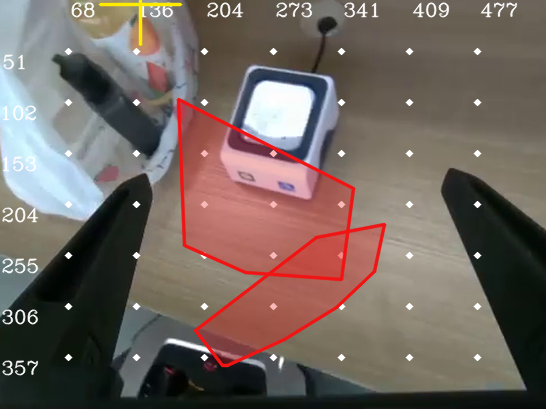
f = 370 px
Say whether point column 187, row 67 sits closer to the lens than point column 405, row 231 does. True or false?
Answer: false
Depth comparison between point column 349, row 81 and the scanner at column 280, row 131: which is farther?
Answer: point column 349, row 81
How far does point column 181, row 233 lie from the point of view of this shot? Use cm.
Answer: approx. 39.8 cm
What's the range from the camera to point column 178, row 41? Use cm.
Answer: approx. 44.9 cm
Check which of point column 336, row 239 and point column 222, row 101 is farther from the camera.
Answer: point column 222, row 101
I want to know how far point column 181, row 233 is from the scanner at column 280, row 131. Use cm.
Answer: approx. 15.2 cm
